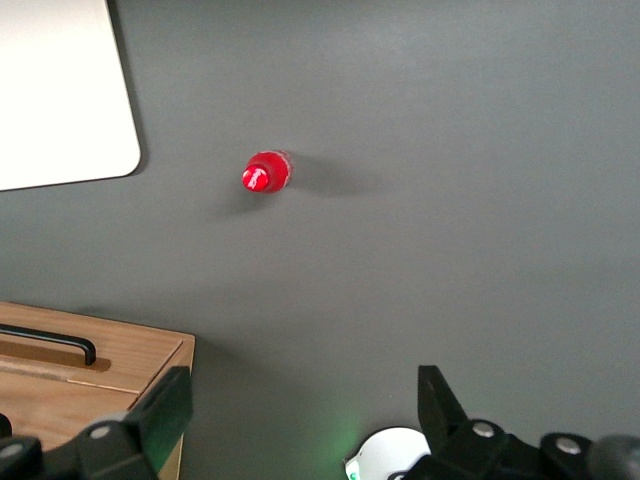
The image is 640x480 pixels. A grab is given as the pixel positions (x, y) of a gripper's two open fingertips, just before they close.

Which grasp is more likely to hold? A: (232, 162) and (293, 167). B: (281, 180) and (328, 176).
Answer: A

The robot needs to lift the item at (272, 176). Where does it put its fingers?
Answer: [[250, 154], [279, 193]]

